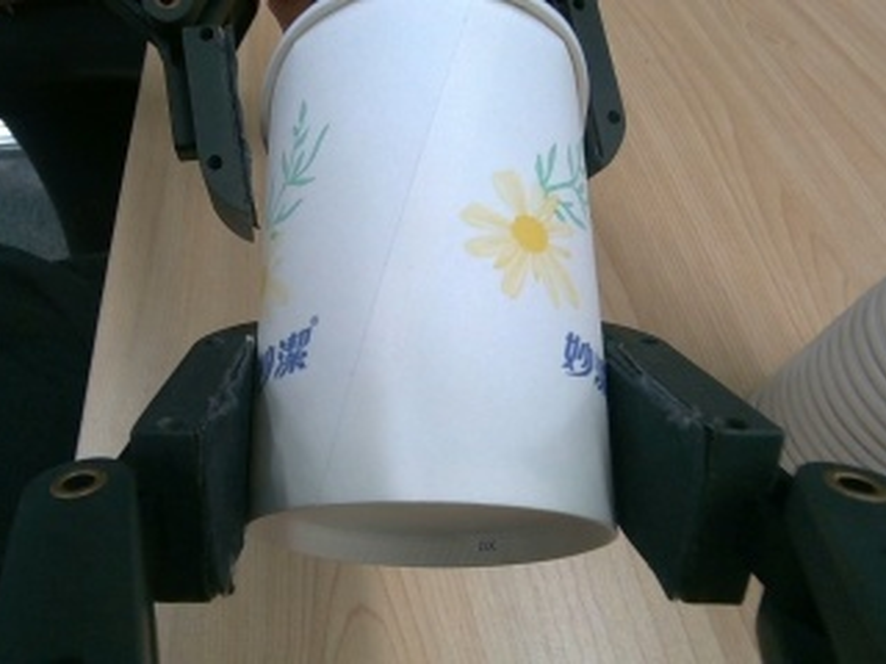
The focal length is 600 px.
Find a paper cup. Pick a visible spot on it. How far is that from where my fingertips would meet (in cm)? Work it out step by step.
Where the fingertips would meet: at (417, 377), depth ≈ 11.2 cm
Paper cup: at (430, 435), depth ≈ 6.9 cm
Ahead = object depth - fingertip depth = 6.9 - 11.2 = -4.3 cm
Right of the fingertips ≈ -0.2 cm
Down from the fingertips ≈ 0.4 cm
Distance = sqrt(ahead^2 + right^2 + down^2) = sqrt((-4.3)^2 + (-0.2)^2 + 0.4^2) = 4.3 cm
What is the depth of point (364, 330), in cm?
7.3
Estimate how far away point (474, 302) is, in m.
0.07
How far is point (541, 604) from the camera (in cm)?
19.5
